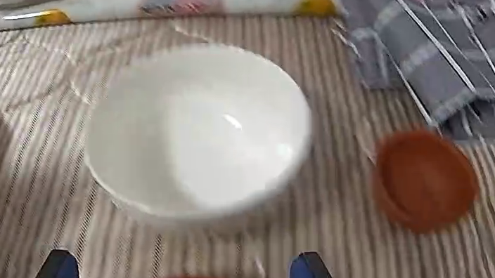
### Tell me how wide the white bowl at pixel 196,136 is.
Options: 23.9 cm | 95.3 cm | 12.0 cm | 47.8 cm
12.0 cm

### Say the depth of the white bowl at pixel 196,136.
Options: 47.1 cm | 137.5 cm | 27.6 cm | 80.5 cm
27.6 cm

